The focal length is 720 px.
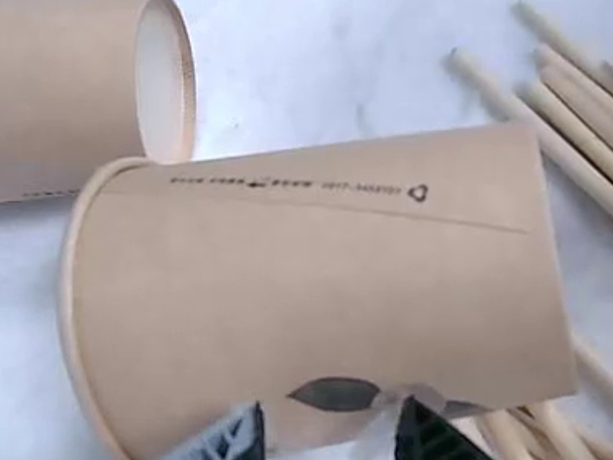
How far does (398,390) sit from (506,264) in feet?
0.096

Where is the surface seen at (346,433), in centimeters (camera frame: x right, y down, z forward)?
(0.8, 3.9, 13.6)

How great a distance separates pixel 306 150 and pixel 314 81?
0.084 metres

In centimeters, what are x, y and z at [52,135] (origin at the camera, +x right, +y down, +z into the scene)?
(-6.2, -2.3, 17.9)

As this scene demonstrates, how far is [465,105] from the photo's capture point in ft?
0.661

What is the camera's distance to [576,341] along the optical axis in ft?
0.551

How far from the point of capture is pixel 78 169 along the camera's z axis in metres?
0.185

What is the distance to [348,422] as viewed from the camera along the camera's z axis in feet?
0.434

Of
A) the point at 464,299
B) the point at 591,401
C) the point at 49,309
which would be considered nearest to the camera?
the point at 464,299

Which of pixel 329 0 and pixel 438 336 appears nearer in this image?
pixel 438 336

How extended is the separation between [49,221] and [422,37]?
0.122 meters

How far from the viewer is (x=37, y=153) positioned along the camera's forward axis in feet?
0.597

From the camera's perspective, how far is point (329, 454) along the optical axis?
17.0 centimetres

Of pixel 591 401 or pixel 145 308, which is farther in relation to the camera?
pixel 591 401

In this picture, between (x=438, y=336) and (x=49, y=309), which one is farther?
(x=49, y=309)

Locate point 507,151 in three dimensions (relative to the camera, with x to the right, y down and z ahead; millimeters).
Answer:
(34, -13, 126)

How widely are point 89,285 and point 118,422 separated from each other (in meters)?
0.025

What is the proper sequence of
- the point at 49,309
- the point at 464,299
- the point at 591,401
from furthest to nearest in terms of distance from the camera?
the point at 49,309 > the point at 591,401 > the point at 464,299

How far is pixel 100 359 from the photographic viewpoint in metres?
0.128

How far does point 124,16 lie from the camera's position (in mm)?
179

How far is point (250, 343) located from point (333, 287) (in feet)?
0.058

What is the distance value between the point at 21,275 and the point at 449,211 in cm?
14.0

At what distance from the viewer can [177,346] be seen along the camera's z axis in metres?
0.127
